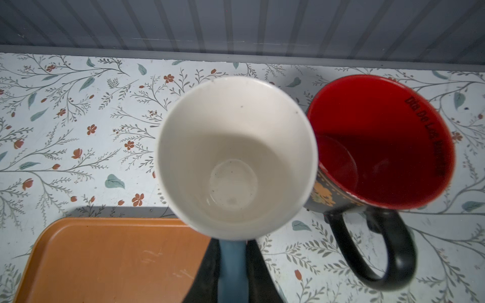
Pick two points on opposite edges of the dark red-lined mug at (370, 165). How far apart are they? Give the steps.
Real size ≈ 14.9 cm
Edges: (340, 246), (402, 84)
Size in pixels = √((402 - 340)² + (246 - 84)²) = 173 px
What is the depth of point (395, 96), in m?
0.146
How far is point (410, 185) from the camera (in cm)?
13.7
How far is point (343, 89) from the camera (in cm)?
15.5
